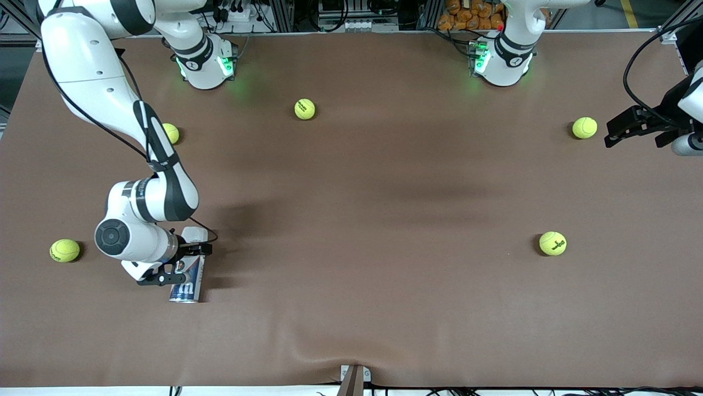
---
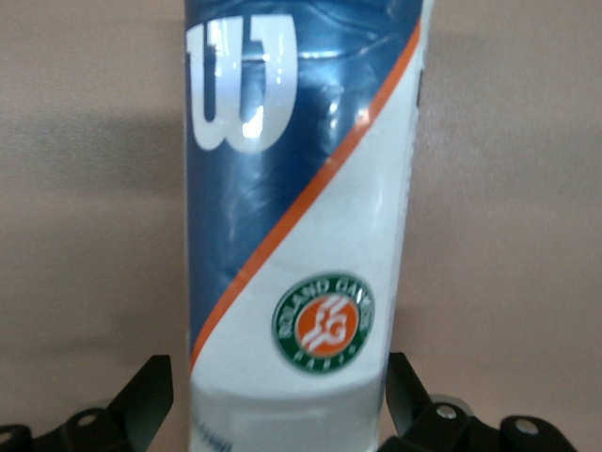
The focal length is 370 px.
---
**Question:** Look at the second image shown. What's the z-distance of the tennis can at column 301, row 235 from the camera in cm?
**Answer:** 9 centimeters

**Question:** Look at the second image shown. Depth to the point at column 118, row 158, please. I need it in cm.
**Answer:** 15 centimeters

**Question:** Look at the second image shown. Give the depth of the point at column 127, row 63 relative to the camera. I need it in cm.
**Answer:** 15 centimeters

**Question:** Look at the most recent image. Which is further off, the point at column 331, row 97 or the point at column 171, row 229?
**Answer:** The point at column 171, row 229

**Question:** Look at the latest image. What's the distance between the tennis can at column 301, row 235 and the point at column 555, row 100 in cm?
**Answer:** 13 centimeters

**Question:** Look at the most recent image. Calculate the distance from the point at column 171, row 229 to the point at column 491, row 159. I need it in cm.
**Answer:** 14 centimeters

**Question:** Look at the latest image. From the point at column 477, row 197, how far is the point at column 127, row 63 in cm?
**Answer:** 16 centimeters

